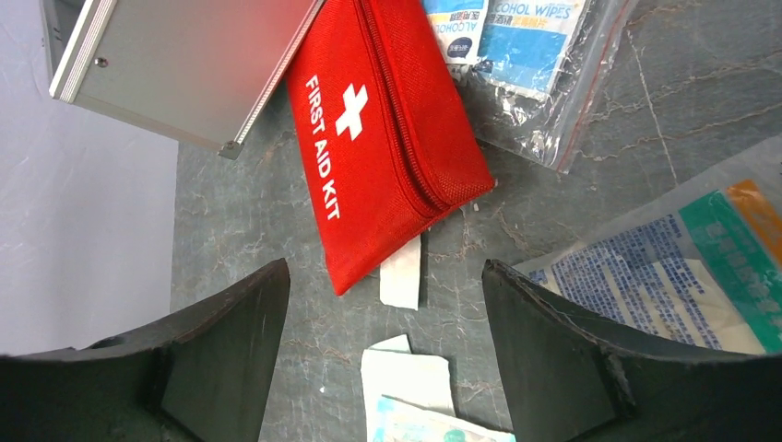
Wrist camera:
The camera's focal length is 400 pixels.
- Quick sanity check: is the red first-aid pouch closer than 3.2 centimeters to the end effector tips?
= No
